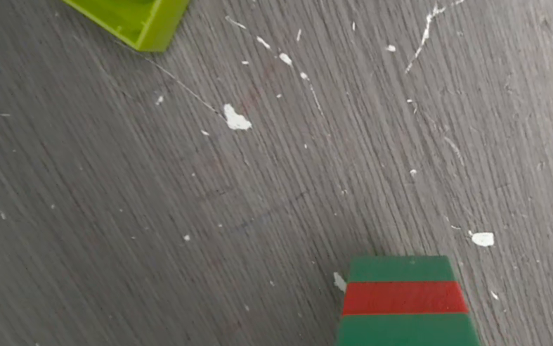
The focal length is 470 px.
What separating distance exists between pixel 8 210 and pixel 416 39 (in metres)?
0.167

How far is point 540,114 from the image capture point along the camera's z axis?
165 mm

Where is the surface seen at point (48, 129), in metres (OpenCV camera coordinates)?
(-0.079, -0.013, 0.207)

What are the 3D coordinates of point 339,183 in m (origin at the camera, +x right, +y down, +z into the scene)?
(0.026, 0.004, 0.187)

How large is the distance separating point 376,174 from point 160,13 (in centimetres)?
8.6

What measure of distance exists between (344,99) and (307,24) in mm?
27

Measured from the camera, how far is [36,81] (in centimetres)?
20.5

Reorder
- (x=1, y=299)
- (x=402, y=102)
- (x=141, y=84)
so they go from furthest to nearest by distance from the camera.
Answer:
(x=1, y=299), (x=141, y=84), (x=402, y=102)

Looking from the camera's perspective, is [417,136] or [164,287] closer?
[417,136]

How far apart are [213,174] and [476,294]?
4.54 inches

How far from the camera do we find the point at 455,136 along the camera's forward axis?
17.4 cm

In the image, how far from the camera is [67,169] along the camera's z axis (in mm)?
209

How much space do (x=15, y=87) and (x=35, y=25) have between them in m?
0.022

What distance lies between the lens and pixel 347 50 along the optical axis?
178 millimetres

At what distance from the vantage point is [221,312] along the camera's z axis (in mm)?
207

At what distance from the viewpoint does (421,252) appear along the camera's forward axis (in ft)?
0.604

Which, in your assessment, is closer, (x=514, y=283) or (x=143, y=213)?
(x=514, y=283)

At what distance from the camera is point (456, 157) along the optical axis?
0.573 ft

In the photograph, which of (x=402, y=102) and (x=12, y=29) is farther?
(x=12, y=29)

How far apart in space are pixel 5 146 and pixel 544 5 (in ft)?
0.671

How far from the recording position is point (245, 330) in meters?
0.206

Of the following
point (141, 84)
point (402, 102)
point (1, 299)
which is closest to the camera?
point (402, 102)

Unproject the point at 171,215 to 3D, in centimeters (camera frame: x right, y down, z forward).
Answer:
(-3.8, 1.7, 20.4)
